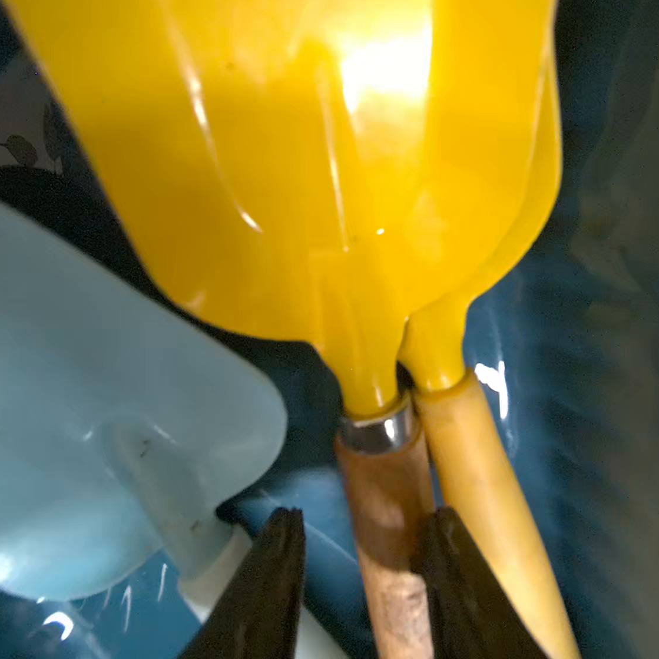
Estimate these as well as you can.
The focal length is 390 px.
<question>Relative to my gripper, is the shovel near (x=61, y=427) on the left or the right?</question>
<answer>left</answer>
